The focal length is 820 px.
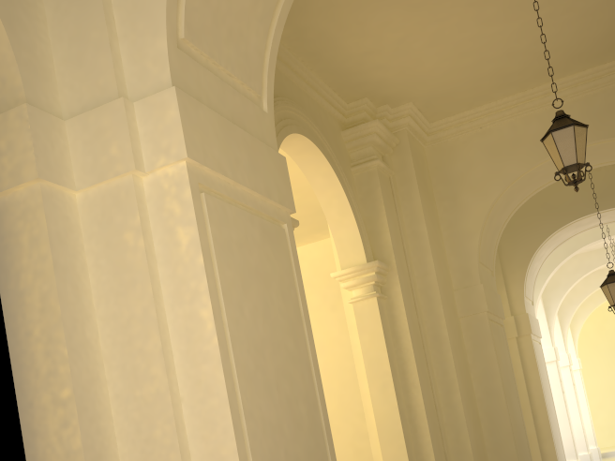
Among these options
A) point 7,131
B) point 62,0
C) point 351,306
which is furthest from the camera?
point 351,306

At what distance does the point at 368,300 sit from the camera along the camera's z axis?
1099 centimetres

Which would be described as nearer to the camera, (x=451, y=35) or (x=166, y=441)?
(x=166, y=441)

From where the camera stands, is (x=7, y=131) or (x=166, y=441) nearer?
(x=166, y=441)

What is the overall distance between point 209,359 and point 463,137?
9340 millimetres

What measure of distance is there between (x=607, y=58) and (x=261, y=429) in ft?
30.8

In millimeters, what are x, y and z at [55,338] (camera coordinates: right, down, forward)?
(-1375, 587, 4484)

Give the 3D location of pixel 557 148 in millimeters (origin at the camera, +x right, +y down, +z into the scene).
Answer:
(2591, -831, 8783)

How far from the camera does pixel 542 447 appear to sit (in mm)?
15922

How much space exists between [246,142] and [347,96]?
20.7 feet

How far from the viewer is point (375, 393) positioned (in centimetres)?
1071

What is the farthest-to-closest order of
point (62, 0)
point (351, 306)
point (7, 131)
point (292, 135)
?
point (351, 306) → point (292, 135) → point (62, 0) → point (7, 131)

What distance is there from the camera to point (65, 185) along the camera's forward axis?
4.85 m

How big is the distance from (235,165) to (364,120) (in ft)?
22.5

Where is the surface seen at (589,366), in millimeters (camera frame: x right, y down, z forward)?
(12826, 6108, 36656)

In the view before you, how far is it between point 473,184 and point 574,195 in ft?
15.4

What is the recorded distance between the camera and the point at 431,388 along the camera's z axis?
11.3 metres

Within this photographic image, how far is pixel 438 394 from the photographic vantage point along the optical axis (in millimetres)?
11434

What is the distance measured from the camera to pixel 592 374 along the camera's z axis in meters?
36.5

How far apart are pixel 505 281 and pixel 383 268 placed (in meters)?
6.56

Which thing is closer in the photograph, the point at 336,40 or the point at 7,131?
the point at 7,131

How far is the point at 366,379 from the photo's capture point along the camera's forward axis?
11154 millimetres

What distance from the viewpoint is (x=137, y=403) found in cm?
455
